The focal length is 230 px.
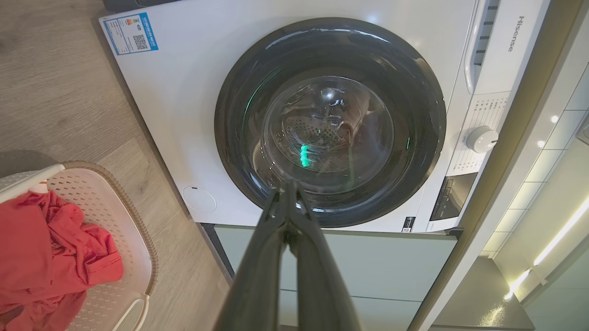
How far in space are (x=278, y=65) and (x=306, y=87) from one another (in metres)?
0.07

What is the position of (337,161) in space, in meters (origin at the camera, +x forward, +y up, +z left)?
(0.553, -0.005, -0.107)

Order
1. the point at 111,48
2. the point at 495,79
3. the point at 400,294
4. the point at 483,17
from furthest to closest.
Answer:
the point at 400,294, the point at 111,48, the point at 495,79, the point at 483,17

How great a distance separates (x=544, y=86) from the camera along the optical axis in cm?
37.2

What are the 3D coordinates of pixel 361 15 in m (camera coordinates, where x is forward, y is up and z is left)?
(0.361, 0.233, -0.111)

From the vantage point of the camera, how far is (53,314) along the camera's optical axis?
342 millimetres

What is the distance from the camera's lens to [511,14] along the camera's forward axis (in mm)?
326

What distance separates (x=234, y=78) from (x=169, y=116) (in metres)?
0.22

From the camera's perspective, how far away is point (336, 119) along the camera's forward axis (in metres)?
0.50

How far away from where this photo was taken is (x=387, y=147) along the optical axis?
1.655 feet

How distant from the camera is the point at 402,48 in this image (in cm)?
35.6

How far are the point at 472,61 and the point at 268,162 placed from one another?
44.4cm

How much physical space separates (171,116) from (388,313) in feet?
3.73

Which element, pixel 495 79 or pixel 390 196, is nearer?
pixel 495 79

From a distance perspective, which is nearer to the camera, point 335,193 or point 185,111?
point 185,111

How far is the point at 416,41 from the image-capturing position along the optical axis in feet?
1.21

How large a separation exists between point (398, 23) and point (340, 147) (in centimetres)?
26.8

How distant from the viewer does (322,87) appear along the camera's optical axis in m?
0.46

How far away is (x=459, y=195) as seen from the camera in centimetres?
54.0

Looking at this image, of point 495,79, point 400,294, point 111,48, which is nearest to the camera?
point 495,79

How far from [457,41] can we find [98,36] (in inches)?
27.86

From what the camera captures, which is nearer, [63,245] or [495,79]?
[63,245]

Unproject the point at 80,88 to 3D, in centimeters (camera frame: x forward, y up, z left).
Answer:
(43.8, 14.4, 43.1)
